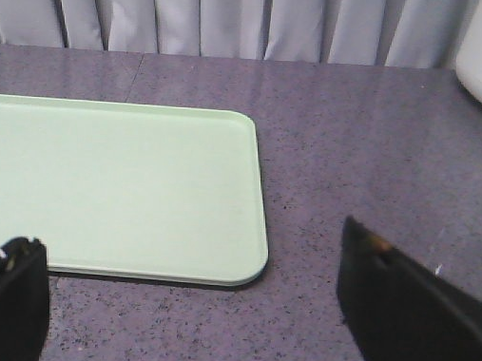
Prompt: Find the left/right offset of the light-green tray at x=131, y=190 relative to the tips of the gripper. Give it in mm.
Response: 53 mm left.

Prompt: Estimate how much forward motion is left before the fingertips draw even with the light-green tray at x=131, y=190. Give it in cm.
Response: Roughly 30.7 cm.

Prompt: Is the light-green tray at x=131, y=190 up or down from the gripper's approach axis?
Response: Down.

